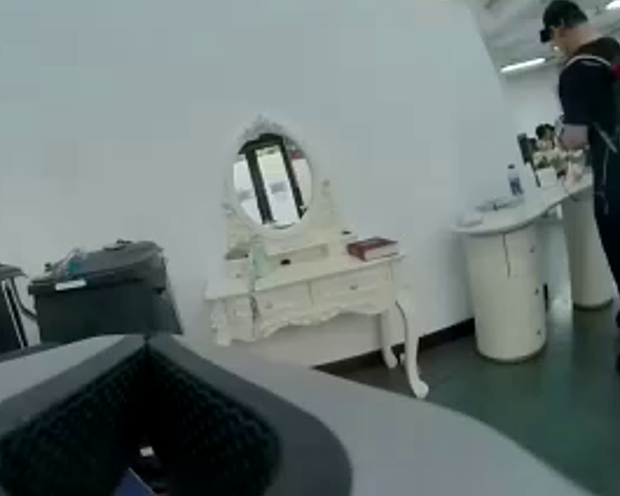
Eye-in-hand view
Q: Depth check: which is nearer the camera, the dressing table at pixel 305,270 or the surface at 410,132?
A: dressing table at pixel 305,270
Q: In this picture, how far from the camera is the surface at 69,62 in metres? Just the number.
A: 1.66
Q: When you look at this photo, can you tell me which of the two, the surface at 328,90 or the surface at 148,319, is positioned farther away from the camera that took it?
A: surface at 328,90
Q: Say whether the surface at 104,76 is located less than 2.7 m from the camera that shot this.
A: yes
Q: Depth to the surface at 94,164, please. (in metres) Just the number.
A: 1.79
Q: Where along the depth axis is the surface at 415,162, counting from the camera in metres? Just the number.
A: 2.28
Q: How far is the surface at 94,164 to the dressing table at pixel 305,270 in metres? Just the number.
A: 1.36
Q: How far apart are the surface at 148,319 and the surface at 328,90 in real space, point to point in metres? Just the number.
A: 1.66
